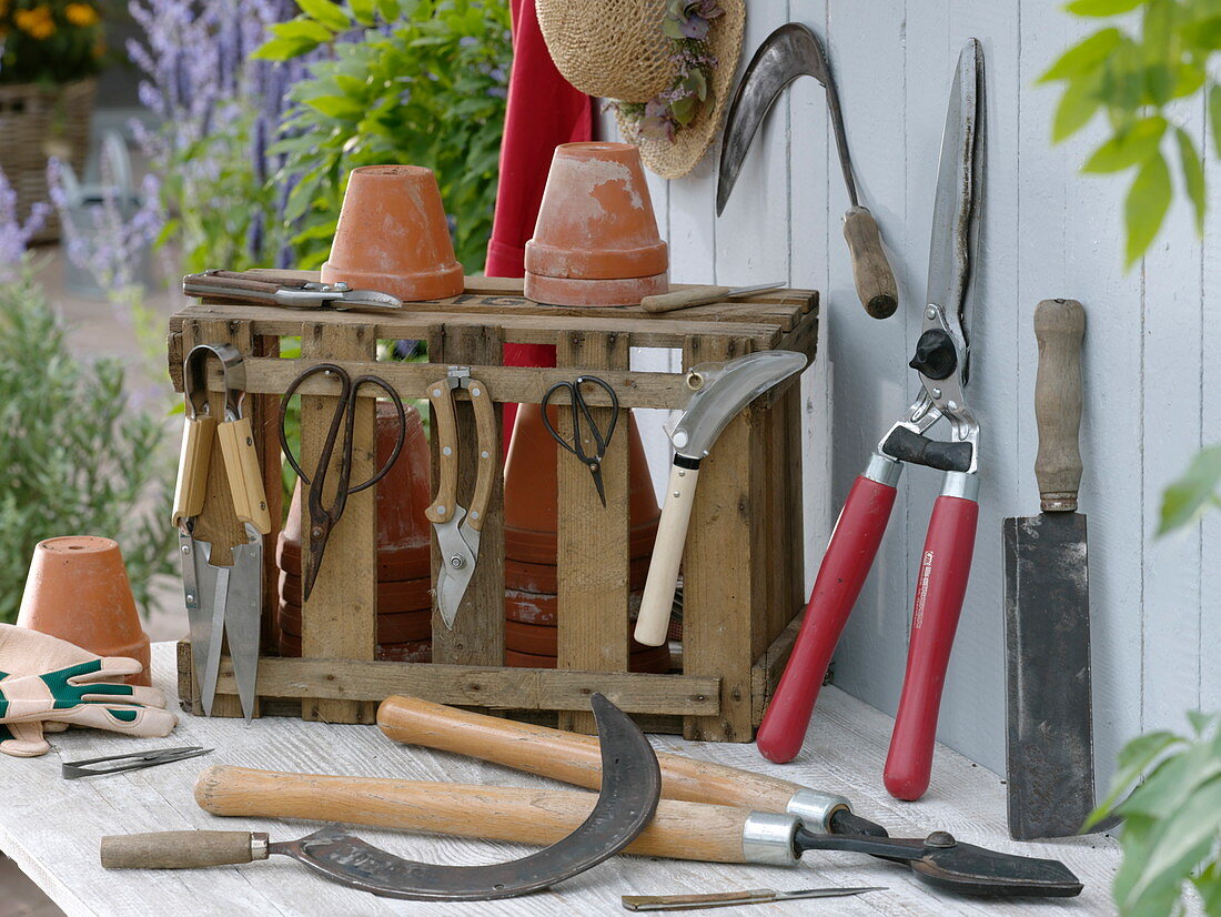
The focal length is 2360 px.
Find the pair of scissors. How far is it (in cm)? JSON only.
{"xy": [324, 457], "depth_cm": 180.1}
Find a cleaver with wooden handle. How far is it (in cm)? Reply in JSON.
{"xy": [1049, 607], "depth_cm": 161.8}
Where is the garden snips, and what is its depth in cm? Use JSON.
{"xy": [887, 473], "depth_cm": 172.0}
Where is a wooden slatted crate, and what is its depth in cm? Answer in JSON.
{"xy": [588, 531], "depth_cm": 179.1}
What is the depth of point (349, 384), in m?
1.791
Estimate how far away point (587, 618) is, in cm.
180.2
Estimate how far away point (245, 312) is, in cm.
183.3
